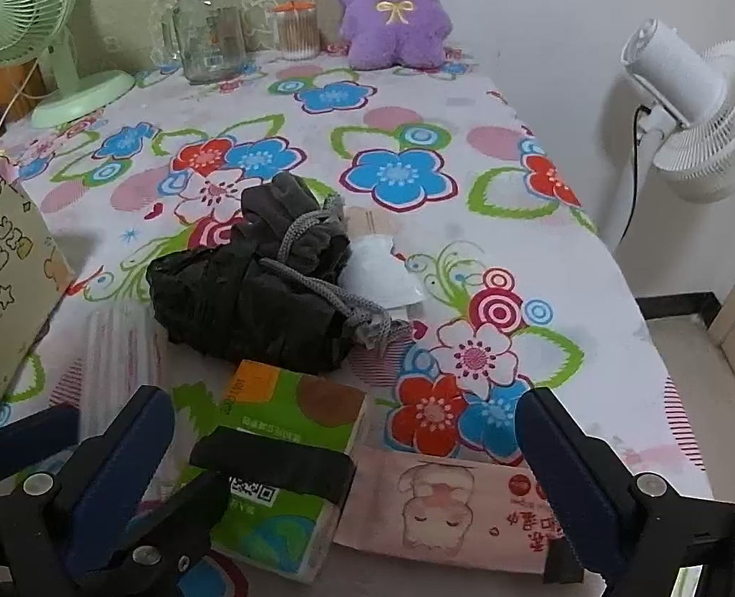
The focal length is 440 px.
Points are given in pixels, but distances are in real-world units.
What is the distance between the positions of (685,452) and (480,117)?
1.062ft

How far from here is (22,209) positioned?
0.18 meters

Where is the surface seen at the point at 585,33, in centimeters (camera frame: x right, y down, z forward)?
(35.9, -41.6, 55.2)

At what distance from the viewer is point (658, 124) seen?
1.647 ft

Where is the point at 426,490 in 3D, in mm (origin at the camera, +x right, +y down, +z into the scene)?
(21, 67, 144)

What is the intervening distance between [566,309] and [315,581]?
170 millimetres

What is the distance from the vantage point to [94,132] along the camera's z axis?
40.7 cm

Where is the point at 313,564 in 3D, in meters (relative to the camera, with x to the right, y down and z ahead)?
(-0.016, 0.085, 0.121)

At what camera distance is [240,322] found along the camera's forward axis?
0.18 meters

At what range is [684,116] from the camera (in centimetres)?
47.3

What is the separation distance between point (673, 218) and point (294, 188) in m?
0.99

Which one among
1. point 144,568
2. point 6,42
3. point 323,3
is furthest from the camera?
point 323,3

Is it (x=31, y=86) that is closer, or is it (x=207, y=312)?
(x=207, y=312)

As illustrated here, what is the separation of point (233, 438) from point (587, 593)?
14.0 cm

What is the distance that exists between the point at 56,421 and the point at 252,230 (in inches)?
5.01

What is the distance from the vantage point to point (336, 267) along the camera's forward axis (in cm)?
20.7

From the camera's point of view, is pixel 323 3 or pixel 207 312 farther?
pixel 323 3

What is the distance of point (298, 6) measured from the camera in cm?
45.6

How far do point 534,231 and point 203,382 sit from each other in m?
0.20

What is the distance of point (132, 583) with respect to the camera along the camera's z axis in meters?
0.07

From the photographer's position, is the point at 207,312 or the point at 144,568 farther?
the point at 207,312

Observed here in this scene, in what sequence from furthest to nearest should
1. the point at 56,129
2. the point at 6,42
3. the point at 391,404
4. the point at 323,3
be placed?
1. the point at 323,3
2. the point at 56,129
3. the point at 6,42
4. the point at 391,404

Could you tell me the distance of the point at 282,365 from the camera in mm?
183
